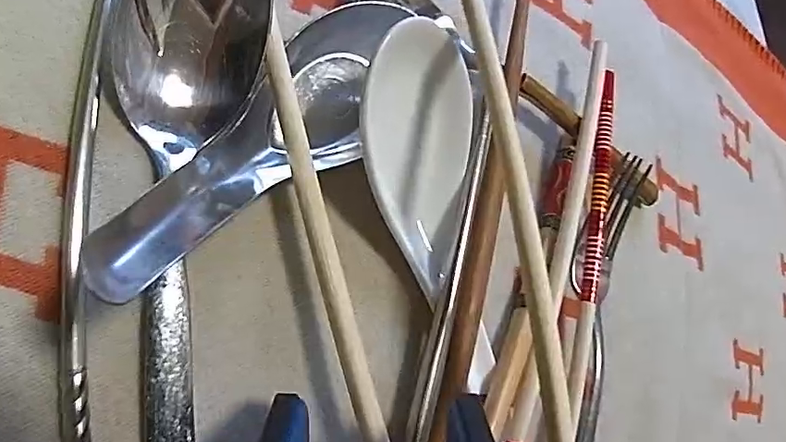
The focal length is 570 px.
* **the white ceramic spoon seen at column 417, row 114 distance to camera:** 14.9 centimetres.
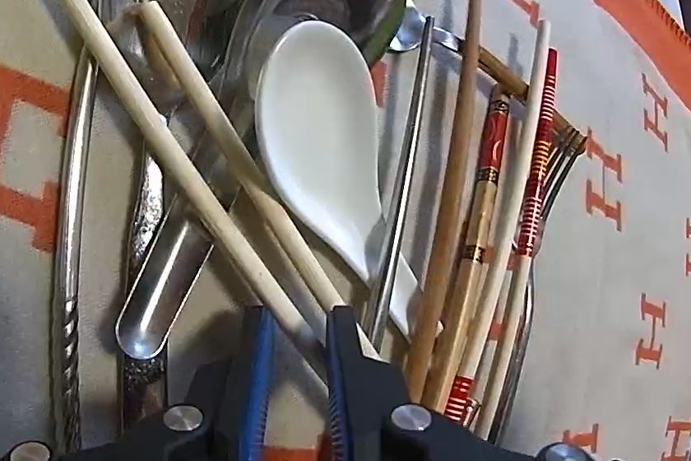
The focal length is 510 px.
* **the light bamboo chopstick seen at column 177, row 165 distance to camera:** 12.0 centimetres.
